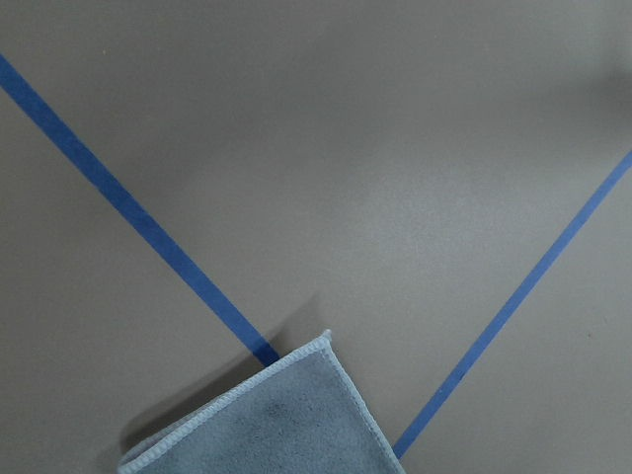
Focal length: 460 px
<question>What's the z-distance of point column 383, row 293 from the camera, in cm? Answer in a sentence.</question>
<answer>Relative to the camera, point column 383, row 293 sits at a depth of 28.8 cm.</answer>
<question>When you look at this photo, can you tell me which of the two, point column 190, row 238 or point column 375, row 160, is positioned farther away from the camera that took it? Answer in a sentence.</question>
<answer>As for point column 190, row 238 and point column 375, row 160, the farther away is point column 375, row 160.</answer>
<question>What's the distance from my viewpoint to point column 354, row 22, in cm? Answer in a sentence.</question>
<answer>Point column 354, row 22 sits 28.0 cm from the camera.</answer>
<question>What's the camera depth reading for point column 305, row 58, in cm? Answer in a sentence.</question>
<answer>In this image, the depth of point column 305, row 58 is roughly 26.8 cm.</answer>
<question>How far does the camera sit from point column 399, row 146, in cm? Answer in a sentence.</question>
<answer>In camera coordinates, point column 399, row 146 has a depth of 29.2 cm.</answer>
